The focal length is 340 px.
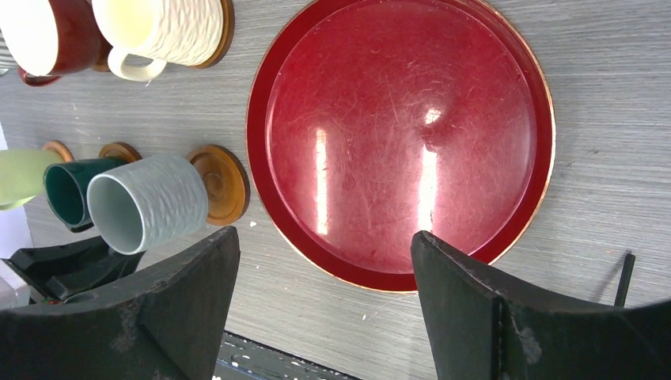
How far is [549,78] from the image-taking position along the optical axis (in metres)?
0.279

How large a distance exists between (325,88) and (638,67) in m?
0.260

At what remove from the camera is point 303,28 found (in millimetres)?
345

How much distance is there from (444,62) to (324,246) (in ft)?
0.778

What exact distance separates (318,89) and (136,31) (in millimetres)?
192

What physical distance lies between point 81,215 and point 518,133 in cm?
55.7

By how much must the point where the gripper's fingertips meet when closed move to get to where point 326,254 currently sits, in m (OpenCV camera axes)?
(-0.003, 0.053, 0.257)

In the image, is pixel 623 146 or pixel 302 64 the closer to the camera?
pixel 623 146

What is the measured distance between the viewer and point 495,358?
74 mm

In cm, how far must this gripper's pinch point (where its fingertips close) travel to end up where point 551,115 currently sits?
22.2

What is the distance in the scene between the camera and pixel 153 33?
31.9 centimetres

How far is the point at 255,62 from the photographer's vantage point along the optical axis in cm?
38.8

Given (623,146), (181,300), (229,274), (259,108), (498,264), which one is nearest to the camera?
(181,300)

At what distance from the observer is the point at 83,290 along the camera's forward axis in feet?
1.075

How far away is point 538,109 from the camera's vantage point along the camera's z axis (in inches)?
11.05

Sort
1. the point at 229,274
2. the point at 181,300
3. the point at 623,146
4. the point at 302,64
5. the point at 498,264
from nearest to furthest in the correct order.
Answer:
the point at 181,300 → the point at 229,274 → the point at 623,146 → the point at 498,264 → the point at 302,64

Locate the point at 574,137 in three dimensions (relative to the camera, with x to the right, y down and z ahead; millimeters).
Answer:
(203, -47, 283)

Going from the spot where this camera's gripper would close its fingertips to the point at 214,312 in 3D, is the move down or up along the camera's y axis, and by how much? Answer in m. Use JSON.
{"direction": "down", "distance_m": 0.023}

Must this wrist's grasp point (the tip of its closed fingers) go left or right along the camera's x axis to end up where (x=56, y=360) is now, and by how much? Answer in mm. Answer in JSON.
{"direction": "left", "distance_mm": 41}

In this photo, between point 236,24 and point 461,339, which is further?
point 236,24

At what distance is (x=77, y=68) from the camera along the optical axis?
1.410 feet

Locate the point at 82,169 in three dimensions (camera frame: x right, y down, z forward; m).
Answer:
(-0.332, -0.033, 0.452)

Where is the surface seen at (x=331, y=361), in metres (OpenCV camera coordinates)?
(0.000, 0.227, 0.463)

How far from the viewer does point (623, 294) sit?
0.290m

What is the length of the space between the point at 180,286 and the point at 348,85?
0.297m

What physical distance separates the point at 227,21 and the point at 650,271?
472 millimetres

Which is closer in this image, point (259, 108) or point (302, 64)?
point (302, 64)
